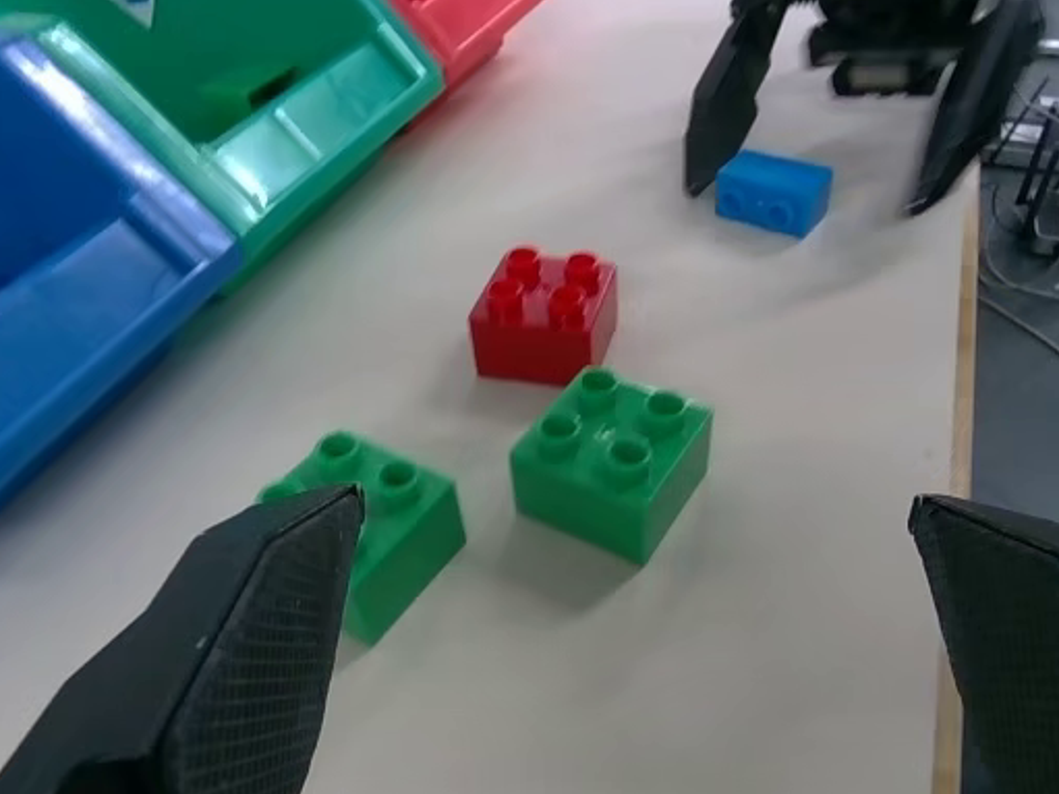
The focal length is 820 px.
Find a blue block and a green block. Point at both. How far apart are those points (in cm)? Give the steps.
Blue block: at (774, 193), depth ≈ 25.8 cm
Green block: at (608, 465), depth ≈ 16.5 cm
Gap in the image plane ≈ 10.3 cm
Depth gap = 25.8 − 16.5 = 9.3 cm
Distance = √(gap in the image plane² + depth gap²) = √(10.3² + 9.3²) = 13.9 cm
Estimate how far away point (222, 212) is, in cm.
21.0
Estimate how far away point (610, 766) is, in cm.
14.0
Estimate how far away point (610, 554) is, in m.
0.18
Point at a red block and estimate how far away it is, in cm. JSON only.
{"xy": [544, 320], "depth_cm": 21.1}
